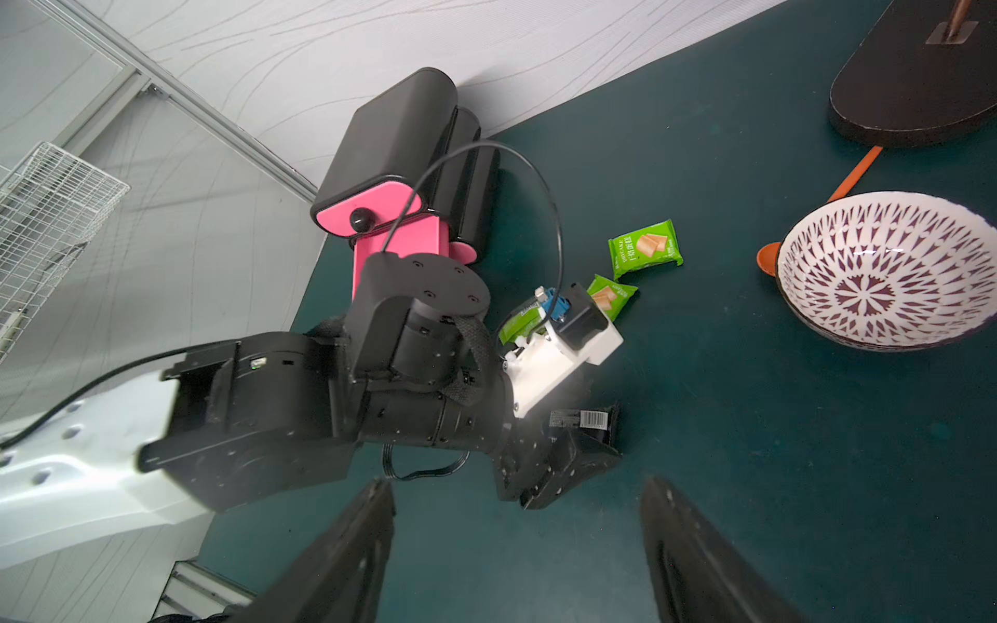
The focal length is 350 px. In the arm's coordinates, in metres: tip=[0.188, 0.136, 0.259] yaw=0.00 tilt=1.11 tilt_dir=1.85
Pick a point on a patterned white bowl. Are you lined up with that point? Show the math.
Patterned white bowl: pixel (884, 265)
Where the gripper would land if it went straight down: (665, 532)
Error right in the image ≈ 0.202 m
Error up in the image ≈ 0.163 m
Image right, in the arm's axes = (cos(yaw), sin(yaw)) = (cos(0.00), sin(0.00)) = (1.000, 0.000)
Image up, in the arm's axes = (-sin(yaw), cos(yaw)) = (0.000, 1.000)
Move = error right · image right + error up · image up = 0.202 · (1.000, 0.000) + 0.163 · (0.000, 1.000) = (0.202, 0.163) m
Goal = tip + move = (0.188, 0.136) + (0.202, 0.163) = (0.390, 0.299) m
Distance to move = √(0.202² + 0.163²) = 0.260 m
Lined up (within 0.02 m)? 0.260 ≥ 0.02, so no
